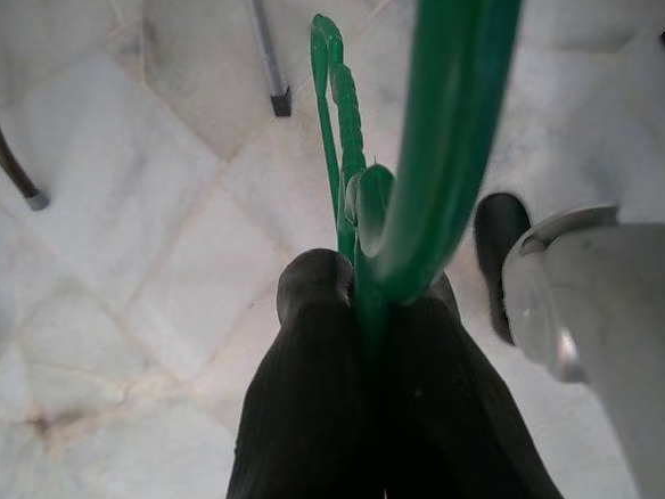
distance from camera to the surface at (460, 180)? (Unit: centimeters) 8.4
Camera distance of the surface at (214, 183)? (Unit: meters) 0.645
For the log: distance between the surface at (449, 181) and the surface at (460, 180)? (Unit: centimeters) 0.2
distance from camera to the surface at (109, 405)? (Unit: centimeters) 69.6
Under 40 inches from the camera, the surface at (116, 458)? yes
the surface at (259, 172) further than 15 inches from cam yes
